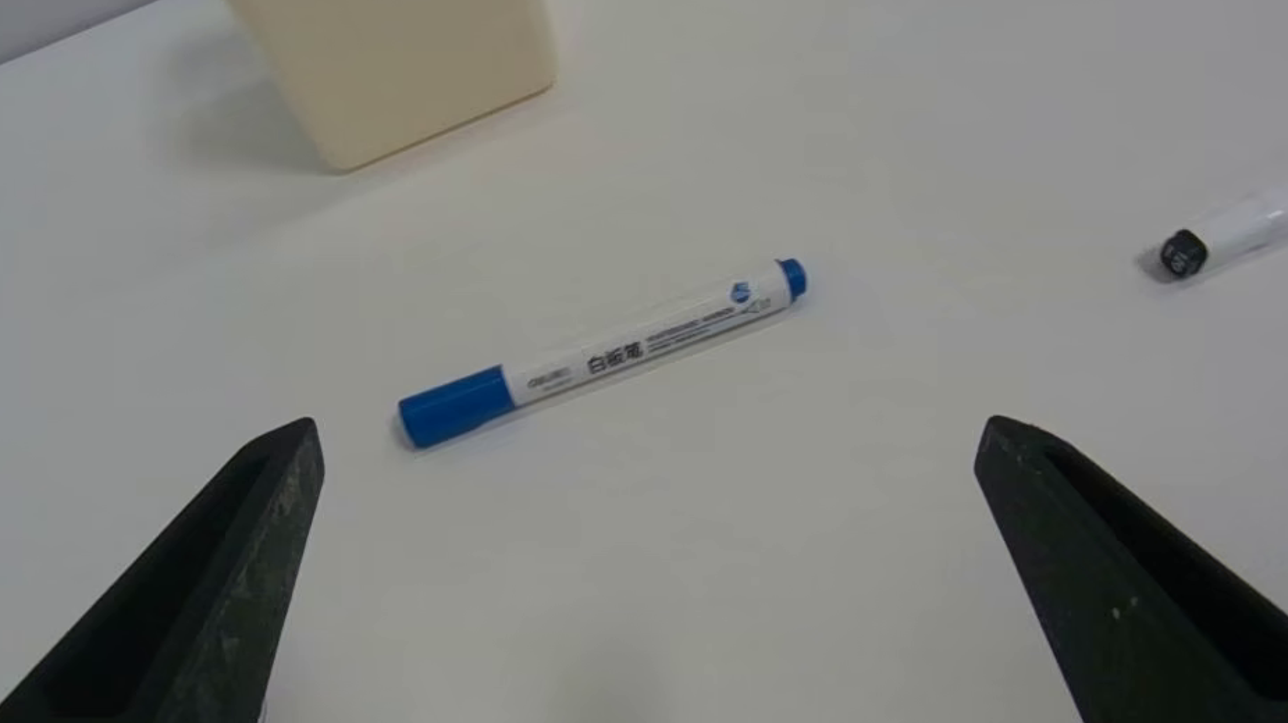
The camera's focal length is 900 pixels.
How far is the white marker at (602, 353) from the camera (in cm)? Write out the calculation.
Real span ≈ 14.5 cm
Edges: (403, 427), (806, 278)
Apparent span = √((806 − 403)² + (427 − 278)²) = 430 px
Distance from the camera = focal length × real span ÷ apparent span = 900 × 14.5 ÷ 430 = 30.3 cm
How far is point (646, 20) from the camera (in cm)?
39.9
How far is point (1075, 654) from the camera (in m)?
0.101
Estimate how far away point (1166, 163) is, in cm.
30.7
